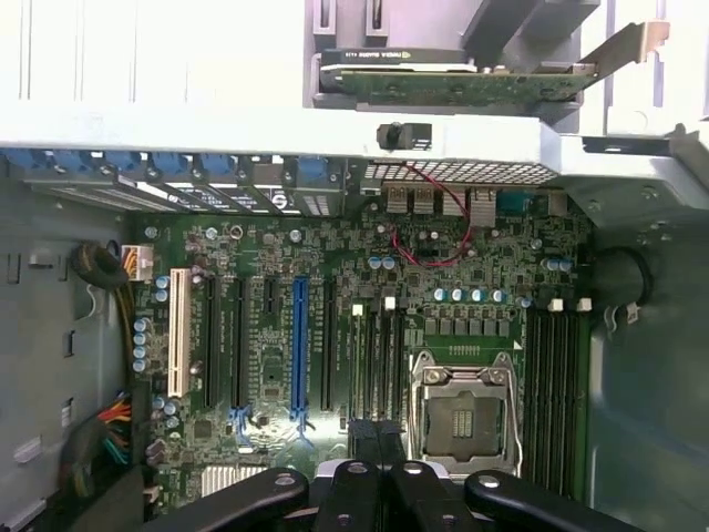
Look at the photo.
Question: How much further away from here is the spot at (502, 456) than the spot at (511, 492) in cm?
Answer: 22.0cm.

Question: The spot at (20, 145) — depth in cm?
Answer: 15.8cm.

Question: I want to know how far the spot at (548, 200) is from the camera. [cm]
Answer: 29.4cm.

Question: What depth does the camera see the empty processor socket at (466, 415) at in cm?
Answer: 31.2cm.

Question: So how far away from us is the spot at (260, 456) in this picture in cm?
Answer: 31.0cm.

